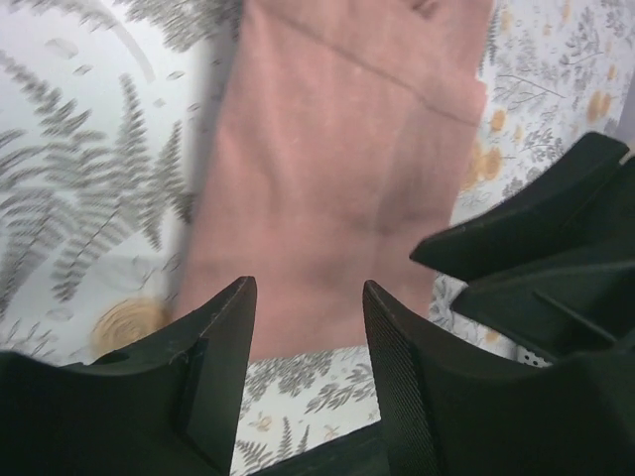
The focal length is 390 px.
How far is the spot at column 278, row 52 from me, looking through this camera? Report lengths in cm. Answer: 16.5
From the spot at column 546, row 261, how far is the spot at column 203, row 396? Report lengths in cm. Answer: 14.8
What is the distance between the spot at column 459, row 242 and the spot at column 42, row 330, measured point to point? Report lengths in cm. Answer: 19.3
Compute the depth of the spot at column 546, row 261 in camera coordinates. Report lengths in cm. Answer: 16.3
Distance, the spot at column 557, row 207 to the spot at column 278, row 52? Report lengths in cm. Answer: 15.5
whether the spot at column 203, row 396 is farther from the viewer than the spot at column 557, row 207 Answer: No
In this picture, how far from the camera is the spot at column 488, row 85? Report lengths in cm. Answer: 32.7
